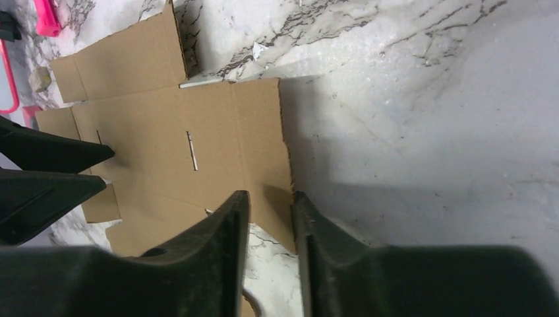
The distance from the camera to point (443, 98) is 0.102 m.
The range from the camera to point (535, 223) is 0.096 m.
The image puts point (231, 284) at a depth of 0.093 m.
